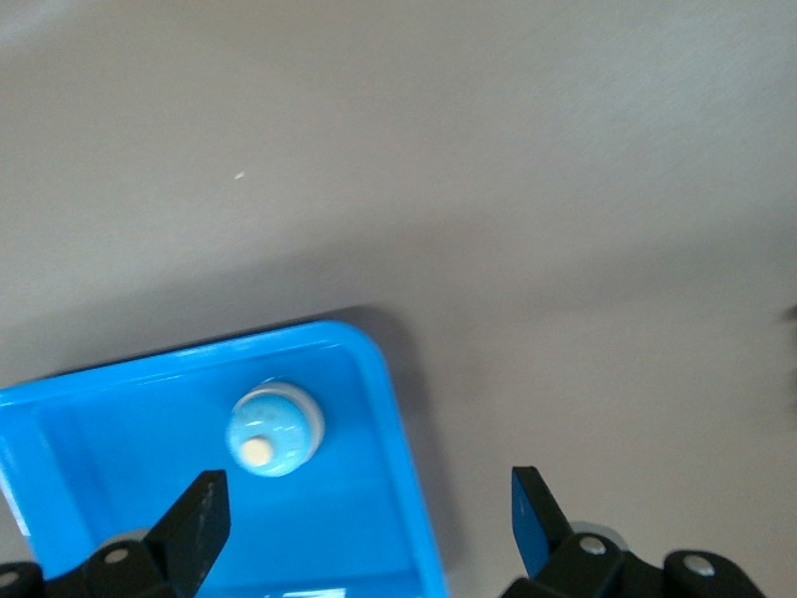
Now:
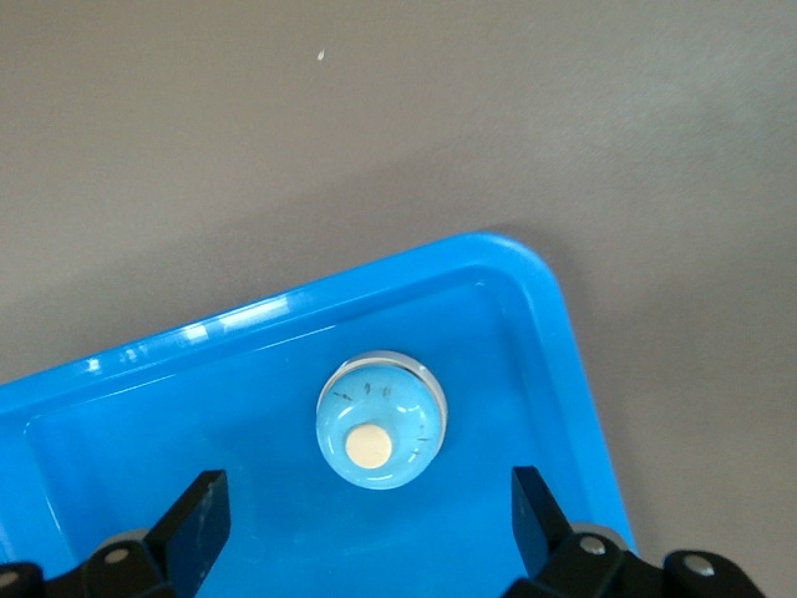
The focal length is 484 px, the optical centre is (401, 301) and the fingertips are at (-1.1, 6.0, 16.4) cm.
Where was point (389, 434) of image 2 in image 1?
[272, 444]
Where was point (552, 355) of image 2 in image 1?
[379, 405]
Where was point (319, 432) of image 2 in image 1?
[227, 439]
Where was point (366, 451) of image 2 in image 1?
[256, 454]
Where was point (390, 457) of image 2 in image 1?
[271, 459]
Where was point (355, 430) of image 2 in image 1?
[249, 441]
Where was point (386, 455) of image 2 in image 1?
[269, 458]
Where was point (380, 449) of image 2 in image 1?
[265, 453]
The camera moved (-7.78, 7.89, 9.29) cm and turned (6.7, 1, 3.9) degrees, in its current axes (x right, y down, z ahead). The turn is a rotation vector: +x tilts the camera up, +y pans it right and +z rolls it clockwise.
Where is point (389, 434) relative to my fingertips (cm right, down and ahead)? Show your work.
In image 1: (272, 444)
Lens distortion: small
With the camera's turn undone = (272, 444) rotated by (-6.7, -1, -3.9) degrees = (269, 518)
Parallax in x = 269 - 389 = -120 px
Pixels from centre = 269 - 401 = -132 px
Depth = (focal length × move right - pixels from centre × move ahead) / parallax = (484 × (-7.78) - (-132) × 9.29) / (-120) = (-3765.52 - (-1226.28)) / (-120) = -2539.24 / (-120) = 21.2 cm
Right of the camera = (x - centre x) × depth / focal length = (389 - 401) × 21.2 / 484 = -0.5 cm
Down from the camera = (y - centre y) × depth / focal length = (434 - 301) × 21.2 / 484 = 5.8 cm
Offset = (right, down, depth) - fingertips = (-0.5, 5.8, 21.2) - (-1.1, 6.0, 16.4) = (0.6, -0.2, 4.8) cm
Between the fingers? no
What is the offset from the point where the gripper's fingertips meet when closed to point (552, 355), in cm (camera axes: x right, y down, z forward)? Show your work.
In image 1: (379, 405)
Lens distortion: small
With the camera's turn undone = (379, 405) rotated by (-6.7, -1, -3.9) degrees = (379, 468)
Parallax in x = 379 - 552 = -173 px
Pixels from centre = 379 - 401 = -22 px
Depth = (focal length × move right - pixels from centre × move ahead) / parallax = (484 × (-7.78) - (-22) × 9.29) / (-173) = (-3765.52 - (-204.38)) / (-173) = -3561.14 / (-173) = 20.6 cm
Right of the camera = (x - centre x) × depth / focal length = (552 - 401) × 20.6 / 484 = 6.4 cm
Down from the camera = (y - centre y) × depth / focal length = (355 - 301) × 20.6 / 484 = 2.3 cm
Offset = (right, down, depth) - fingertips = (6.4, 2.3, 20.6) - (-1.1, 6.0, 16.4) = (7.5, -3.7, 4.2) cm
Between the fingers? no
